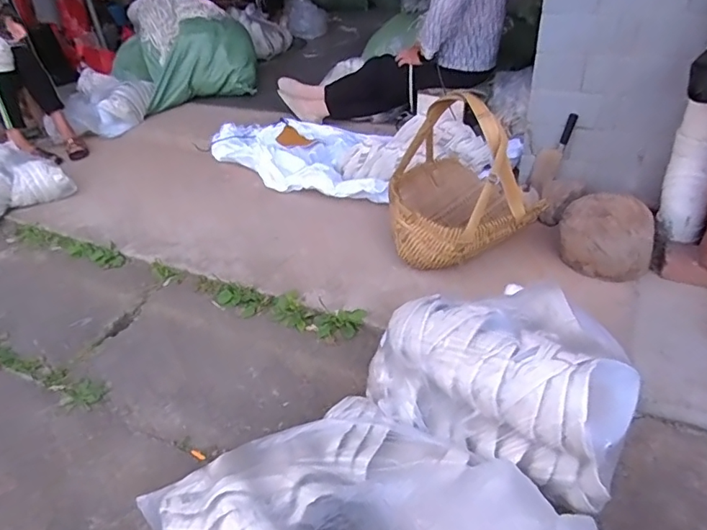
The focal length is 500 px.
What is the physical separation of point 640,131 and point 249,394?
1.353 metres

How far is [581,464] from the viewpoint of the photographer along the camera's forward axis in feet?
2.563

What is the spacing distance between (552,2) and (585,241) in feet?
2.293

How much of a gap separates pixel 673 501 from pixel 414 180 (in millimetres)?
1048

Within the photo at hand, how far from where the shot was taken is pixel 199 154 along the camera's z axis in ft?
7.475

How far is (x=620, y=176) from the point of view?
160.5 centimetres

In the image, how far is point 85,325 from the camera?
1.421 meters

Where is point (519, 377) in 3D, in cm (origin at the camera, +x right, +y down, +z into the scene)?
(27.3, 18.6, 81.6)

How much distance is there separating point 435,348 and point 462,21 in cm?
137.3

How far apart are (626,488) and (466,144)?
1.228 meters

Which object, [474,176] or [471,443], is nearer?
[471,443]

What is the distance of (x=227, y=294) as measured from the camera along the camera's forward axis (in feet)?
4.692

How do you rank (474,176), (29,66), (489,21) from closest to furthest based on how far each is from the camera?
(474,176) < (489,21) < (29,66)

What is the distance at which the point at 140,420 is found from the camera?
3.720ft

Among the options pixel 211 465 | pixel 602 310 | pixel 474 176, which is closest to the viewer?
pixel 211 465

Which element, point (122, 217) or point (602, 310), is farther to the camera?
point (122, 217)

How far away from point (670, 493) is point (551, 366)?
1.208 ft

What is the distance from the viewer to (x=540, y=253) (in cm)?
142.4

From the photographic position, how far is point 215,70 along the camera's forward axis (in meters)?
2.681

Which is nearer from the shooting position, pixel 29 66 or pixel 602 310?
pixel 602 310

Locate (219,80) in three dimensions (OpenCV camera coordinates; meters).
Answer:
(-0.727, -1.006, 2.699)

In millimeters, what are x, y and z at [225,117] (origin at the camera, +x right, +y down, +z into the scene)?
(-659, -763, 2555)

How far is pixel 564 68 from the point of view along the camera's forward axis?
1.485 m
